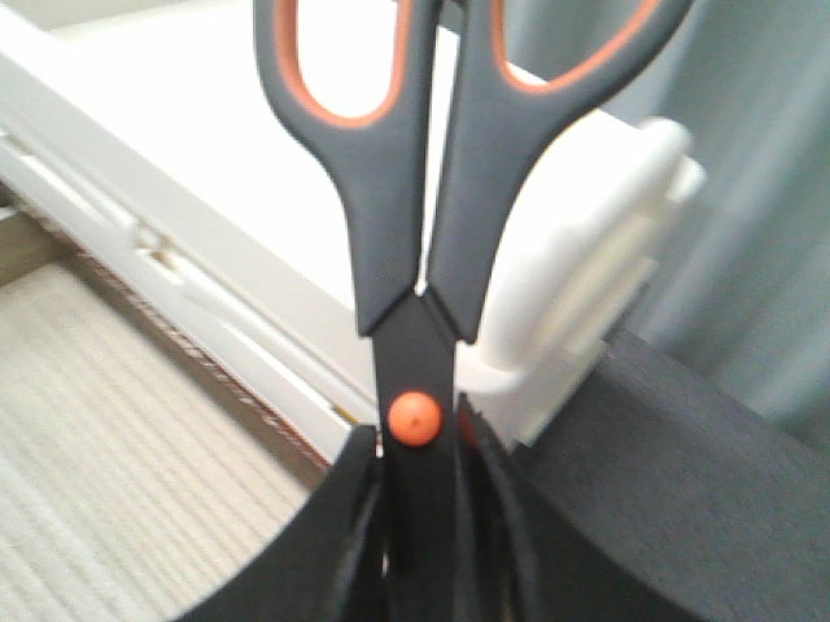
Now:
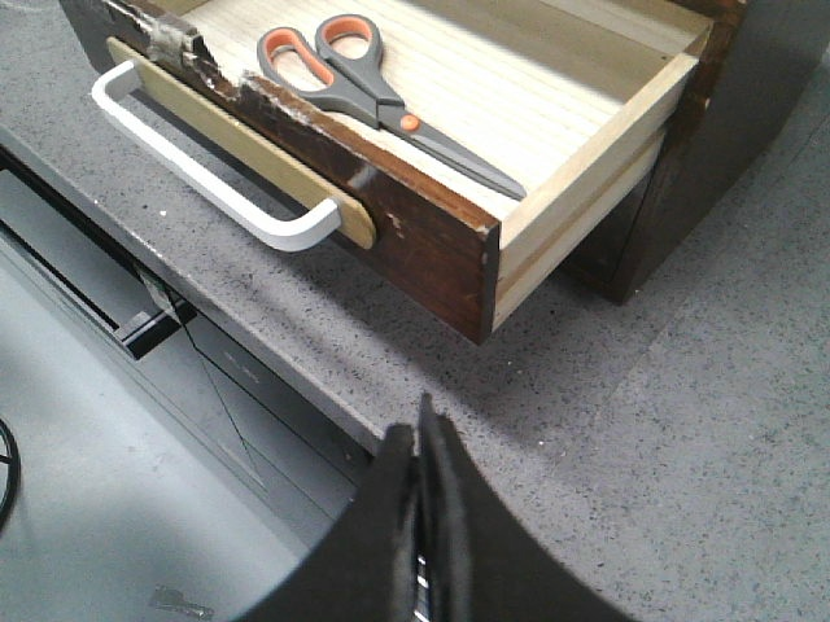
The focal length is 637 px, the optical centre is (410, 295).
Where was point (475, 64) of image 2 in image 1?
[196, 453]
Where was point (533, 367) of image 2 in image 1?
out of view
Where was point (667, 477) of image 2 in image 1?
out of view
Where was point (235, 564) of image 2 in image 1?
out of view
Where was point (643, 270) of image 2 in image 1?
out of view
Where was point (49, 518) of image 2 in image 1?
out of view
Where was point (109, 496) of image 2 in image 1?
out of view
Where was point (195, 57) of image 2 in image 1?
out of view
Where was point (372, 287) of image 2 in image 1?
out of view
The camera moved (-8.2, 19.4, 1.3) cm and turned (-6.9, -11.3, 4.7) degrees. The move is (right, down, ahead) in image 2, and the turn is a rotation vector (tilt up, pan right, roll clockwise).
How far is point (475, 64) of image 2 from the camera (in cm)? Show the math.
Match in image 1: (196, 453)
Lens distortion: small
Corrected for the turn = (196, 453) rotated by (6.9, 11.3, -4.7) degrees = (341, 379)
Shift in y = 379 - 64 = 315 px
Pixels from centre = 379 - 295 = 84 px
Depth = (focal length * move down - pixels from centre * move ahead) / shift = (637 * 19.4 - 84 * 1.3) / 315 = (12357.8 - 109.2) / 315 = 12248.6 / 315 = 38.9 cm
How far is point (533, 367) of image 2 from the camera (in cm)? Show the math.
Match in image 1: out of view, so can't triangulate
Estimated depth ~ 39.7 cm
